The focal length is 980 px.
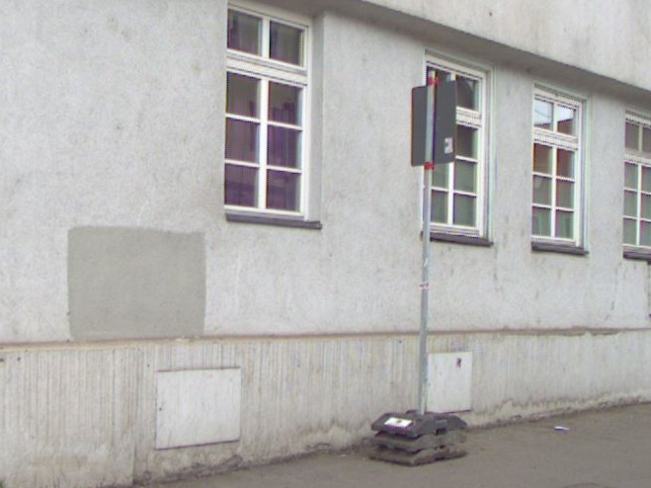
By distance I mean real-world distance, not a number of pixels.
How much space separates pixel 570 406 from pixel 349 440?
371 cm

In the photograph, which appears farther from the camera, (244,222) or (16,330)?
(244,222)

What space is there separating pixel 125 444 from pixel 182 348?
2.65 ft

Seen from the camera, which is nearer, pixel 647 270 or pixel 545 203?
pixel 545 203

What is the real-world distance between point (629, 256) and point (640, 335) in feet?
2.97

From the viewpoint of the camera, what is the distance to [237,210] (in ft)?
24.8

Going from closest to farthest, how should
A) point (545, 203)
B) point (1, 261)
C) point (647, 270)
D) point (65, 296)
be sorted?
point (1, 261) < point (65, 296) < point (545, 203) < point (647, 270)

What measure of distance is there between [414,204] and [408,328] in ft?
3.52

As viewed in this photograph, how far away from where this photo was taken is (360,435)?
325 inches

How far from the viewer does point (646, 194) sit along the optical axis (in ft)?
42.3

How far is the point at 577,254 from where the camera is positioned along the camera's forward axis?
11.4 meters

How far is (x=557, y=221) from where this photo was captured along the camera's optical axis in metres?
11.3

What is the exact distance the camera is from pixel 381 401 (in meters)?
8.53

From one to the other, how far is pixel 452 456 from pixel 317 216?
6.97 ft

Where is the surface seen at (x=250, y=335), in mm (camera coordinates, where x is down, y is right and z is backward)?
(656, -572, -7301)

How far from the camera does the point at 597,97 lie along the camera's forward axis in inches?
465

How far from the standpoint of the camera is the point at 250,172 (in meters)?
8.05

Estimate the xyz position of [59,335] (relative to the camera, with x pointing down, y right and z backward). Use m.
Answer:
(0.56, -1.71, -6.13)

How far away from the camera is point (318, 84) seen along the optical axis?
8.22 metres

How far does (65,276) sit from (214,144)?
1633 millimetres

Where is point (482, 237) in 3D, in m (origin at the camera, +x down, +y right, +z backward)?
(-0.04, 1.46, -9.95)

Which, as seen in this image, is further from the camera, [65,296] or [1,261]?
[65,296]

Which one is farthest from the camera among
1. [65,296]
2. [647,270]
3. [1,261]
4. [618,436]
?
[647,270]
